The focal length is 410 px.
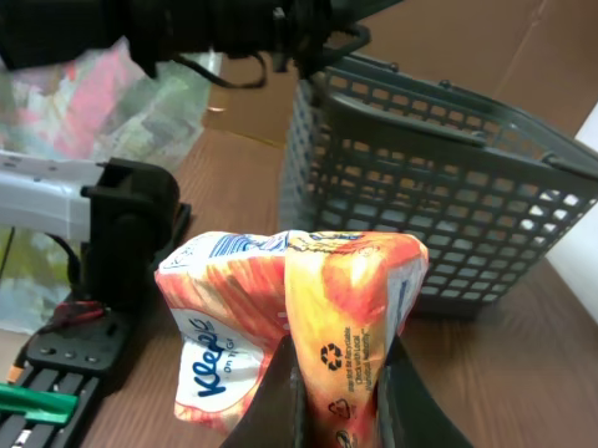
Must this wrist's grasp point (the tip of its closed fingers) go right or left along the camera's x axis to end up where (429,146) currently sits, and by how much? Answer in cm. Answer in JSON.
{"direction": "right", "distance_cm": 12.5}

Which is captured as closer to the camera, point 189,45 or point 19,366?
point 189,45

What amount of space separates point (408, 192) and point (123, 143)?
0.766 m

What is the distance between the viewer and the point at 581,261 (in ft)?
2.526

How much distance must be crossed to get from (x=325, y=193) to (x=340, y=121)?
0.280 ft

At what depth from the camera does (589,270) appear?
2.441ft

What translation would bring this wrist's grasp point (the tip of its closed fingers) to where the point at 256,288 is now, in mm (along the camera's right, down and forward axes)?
(-17, -19, 7)

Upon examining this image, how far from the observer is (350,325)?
0.071 meters

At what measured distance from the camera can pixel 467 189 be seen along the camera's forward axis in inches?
17.31

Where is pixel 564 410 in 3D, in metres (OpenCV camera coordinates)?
(0.347, 0.243, 0.498)

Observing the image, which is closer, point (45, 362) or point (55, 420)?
point (55, 420)

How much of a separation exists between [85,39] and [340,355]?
279mm

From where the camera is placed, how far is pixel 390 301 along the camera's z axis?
0.074 metres

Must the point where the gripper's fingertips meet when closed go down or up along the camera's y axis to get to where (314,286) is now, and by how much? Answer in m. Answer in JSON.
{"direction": "up", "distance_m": 0.023}

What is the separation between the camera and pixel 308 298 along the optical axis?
0.247 feet

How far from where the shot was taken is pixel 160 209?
0.365m

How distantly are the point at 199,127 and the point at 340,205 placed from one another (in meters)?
0.601

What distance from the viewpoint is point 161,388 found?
0.391 metres

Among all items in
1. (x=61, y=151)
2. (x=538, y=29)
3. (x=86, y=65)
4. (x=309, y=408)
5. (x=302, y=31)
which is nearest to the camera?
(x=309, y=408)

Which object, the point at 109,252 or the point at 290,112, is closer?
the point at 109,252

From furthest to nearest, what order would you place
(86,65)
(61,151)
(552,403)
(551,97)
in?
(61,151) > (86,65) > (551,97) > (552,403)

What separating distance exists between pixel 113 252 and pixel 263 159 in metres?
0.534

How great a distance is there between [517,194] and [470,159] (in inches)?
3.47

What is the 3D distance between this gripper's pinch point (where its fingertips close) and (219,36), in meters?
0.267

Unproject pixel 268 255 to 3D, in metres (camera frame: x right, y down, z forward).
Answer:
(-0.007, 0.008, 0.097)

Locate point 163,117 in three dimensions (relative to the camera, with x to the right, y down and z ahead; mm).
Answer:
(-303, -241, 935)

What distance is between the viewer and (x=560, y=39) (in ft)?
2.463
